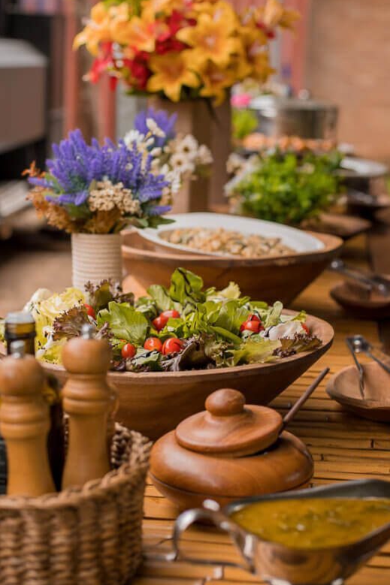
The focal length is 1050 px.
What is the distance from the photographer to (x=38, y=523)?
104cm

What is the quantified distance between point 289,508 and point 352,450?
53 centimetres

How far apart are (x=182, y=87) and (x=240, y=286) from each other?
1000 mm

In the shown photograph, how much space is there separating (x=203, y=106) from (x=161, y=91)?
15cm

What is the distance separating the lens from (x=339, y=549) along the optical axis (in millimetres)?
1020

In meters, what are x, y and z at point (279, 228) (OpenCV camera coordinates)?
(0.21, -0.16, 2.56)

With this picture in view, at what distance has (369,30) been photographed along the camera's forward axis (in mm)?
15440

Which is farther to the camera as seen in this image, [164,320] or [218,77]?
[218,77]

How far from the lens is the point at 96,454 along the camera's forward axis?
1124 mm

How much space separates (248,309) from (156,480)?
52 cm

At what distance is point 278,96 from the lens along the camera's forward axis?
18.7 feet

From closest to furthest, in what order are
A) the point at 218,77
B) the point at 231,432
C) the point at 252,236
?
the point at 231,432
the point at 252,236
the point at 218,77

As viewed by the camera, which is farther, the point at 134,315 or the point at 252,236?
the point at 252,236

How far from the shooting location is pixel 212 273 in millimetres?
2203

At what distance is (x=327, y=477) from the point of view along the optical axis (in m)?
1.50

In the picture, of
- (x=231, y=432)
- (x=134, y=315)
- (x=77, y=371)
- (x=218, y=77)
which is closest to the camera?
(x=77, y=371)

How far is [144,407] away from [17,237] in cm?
742

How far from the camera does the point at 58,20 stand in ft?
30.3

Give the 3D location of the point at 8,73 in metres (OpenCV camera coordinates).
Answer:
(-1.38, -1.62, 7.73)

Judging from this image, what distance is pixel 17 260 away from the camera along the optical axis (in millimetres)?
8026

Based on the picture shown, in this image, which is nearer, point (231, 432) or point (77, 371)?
point (77, 371)

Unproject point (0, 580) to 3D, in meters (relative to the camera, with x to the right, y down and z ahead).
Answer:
(-0.20, 0.29, 1.06)

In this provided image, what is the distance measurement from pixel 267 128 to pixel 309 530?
161 inches
